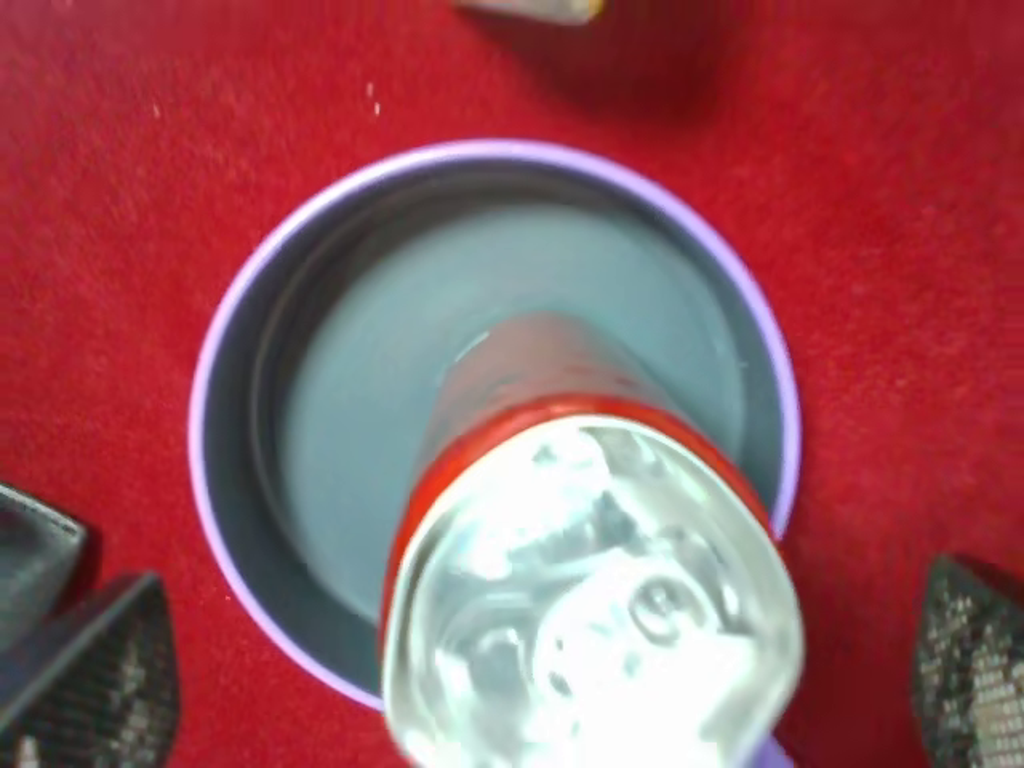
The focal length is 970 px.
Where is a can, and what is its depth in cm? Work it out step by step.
Location: (592, 607)
Edge pixels: (396, 540), (773, 540)
Span in the image = 773 - 396 = 377 px
Physical span: about 4.7 cm
Depth = focal length * physical span / span in the image = 970 * 4.7 / 377 = 12.1 cm
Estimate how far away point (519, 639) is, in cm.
11.8
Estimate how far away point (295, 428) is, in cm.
26.5
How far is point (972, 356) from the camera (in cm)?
27.1
